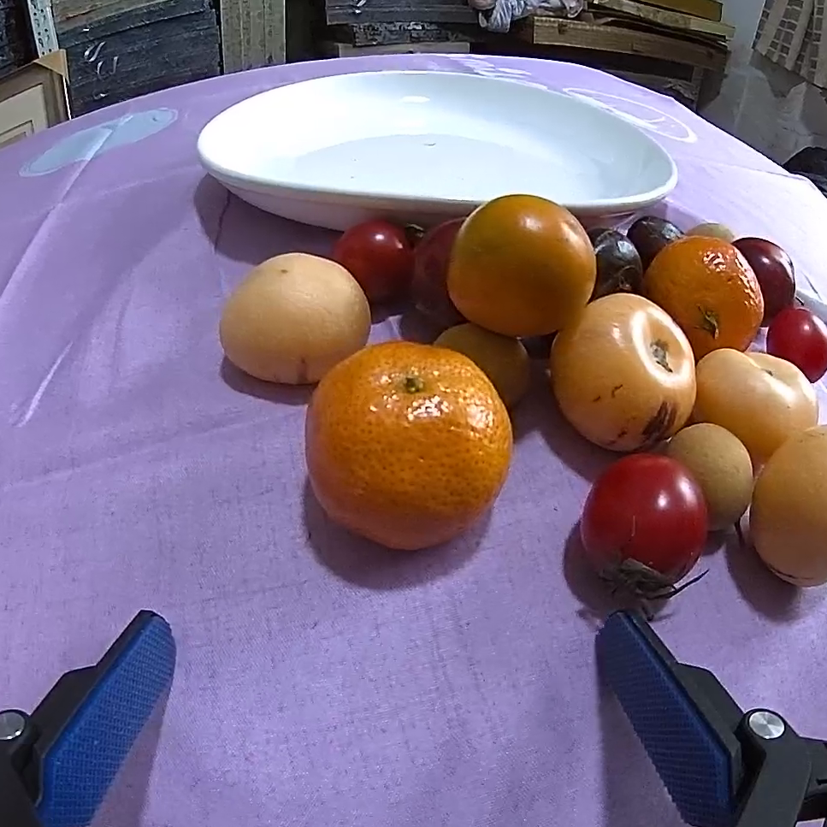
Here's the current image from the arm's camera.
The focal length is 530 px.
Looking from the camera, where would a wedge on the fruit at column 408, row 428 stop it from drifting sideways into the red tomato at column 797, row 335, right or left?
right
If a robot asked for the leftmost of the fruit at column 408, row 428 and the red tomato at column 797, row 335 picked the fruit at column 408, row 428, did it make a mistake?
no
